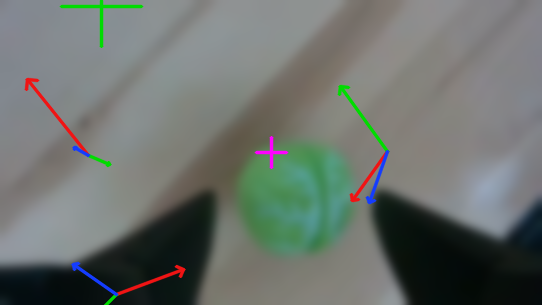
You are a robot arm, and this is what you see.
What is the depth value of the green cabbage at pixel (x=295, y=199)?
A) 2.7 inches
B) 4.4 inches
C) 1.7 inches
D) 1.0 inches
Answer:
B
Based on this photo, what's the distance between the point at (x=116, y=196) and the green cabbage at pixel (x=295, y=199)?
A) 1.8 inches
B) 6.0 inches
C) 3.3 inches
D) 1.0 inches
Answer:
C
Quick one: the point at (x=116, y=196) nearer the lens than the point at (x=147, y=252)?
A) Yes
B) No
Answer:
B
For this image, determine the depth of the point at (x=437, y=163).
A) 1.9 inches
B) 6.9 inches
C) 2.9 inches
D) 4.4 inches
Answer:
B
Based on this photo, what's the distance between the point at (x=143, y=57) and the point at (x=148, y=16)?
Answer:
0.7 inches
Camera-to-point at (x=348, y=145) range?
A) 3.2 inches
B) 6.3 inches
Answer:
B
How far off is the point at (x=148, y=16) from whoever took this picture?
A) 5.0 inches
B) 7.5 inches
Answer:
A
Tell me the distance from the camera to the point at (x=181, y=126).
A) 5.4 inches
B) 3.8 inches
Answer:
A
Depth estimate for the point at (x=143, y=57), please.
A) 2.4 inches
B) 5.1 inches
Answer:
B
